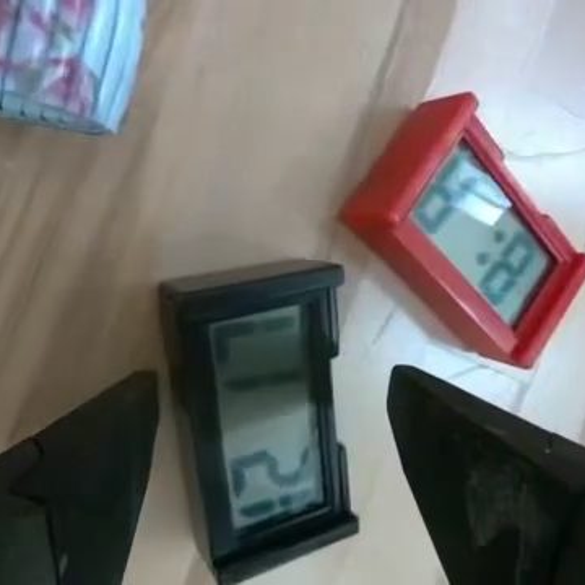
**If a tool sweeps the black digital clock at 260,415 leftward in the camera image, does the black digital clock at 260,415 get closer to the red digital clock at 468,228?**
no

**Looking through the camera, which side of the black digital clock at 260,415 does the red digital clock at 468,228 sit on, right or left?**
right

